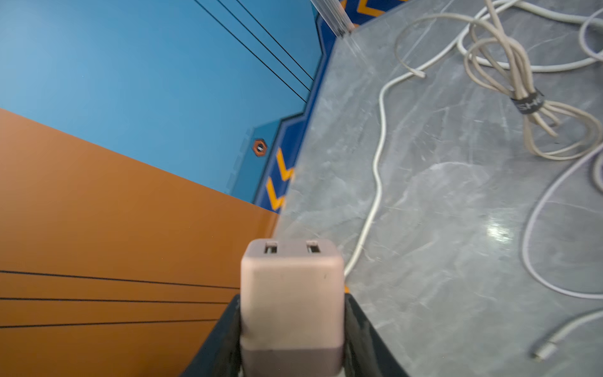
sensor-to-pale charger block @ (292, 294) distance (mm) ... 79
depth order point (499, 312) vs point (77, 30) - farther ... point (77, 30)
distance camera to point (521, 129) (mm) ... 294
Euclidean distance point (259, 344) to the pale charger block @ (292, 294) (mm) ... 21
